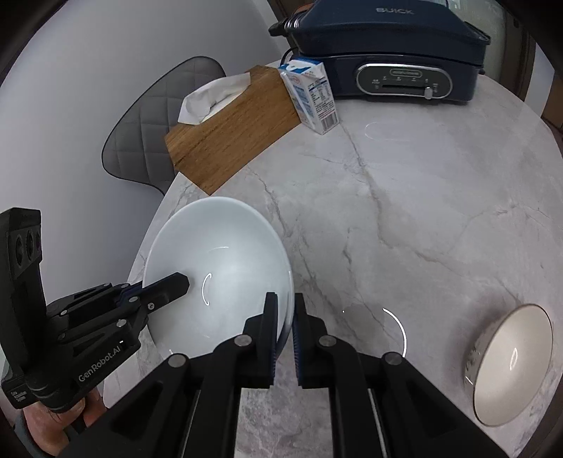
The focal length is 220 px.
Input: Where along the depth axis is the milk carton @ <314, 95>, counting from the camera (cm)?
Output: Looks like 22.6 centimeters.
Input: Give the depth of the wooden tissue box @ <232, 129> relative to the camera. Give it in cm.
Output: Estimated at 26.8 centimeters.
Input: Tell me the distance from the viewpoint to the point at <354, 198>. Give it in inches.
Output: 9.5 inches or so.
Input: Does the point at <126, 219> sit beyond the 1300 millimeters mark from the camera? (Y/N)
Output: N.
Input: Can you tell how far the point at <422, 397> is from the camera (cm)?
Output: Close to 4.5 centimeters.
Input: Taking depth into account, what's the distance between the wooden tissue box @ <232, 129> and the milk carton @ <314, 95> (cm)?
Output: approx 12.2 centimeters
